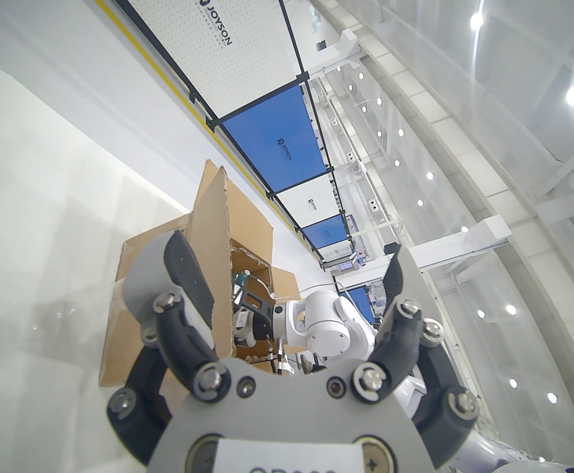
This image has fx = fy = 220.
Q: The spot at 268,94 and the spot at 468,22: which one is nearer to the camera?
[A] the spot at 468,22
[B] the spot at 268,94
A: [B] the spot at 268,94
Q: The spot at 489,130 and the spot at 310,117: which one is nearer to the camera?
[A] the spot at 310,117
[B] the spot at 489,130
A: [A] the spot at 310,117
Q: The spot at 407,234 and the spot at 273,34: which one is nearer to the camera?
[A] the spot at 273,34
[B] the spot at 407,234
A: [A] the spot at 273,34
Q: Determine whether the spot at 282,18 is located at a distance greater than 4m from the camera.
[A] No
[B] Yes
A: [A] No
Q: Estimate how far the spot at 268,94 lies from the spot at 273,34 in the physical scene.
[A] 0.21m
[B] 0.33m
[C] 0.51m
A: [C] 0.51m
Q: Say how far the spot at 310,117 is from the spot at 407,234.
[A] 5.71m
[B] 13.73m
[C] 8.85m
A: [A] 5.71m
